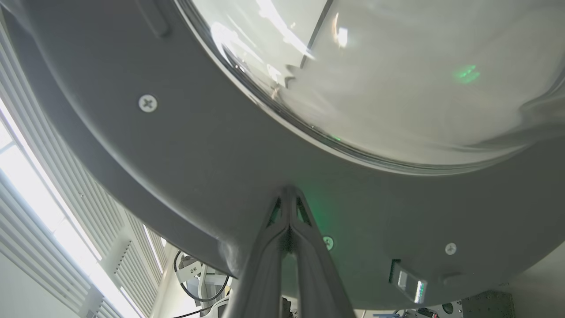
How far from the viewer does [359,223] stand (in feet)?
0.410

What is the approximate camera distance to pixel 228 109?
110 mm

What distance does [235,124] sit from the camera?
11.1 centimetres

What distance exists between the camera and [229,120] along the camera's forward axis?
0.110m

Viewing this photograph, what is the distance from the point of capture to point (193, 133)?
107 millimetres
